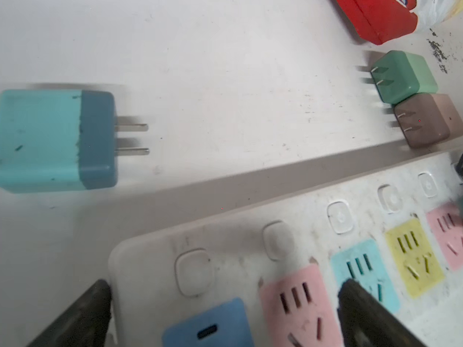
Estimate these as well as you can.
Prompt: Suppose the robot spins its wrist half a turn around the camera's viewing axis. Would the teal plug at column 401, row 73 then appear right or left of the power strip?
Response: left

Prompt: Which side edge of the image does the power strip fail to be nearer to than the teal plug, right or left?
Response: right

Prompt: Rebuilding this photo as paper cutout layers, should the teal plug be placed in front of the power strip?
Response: no

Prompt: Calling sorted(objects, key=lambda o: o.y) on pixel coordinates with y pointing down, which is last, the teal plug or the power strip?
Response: the power strip

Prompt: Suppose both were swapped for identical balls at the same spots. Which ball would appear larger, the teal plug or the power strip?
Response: the power strip

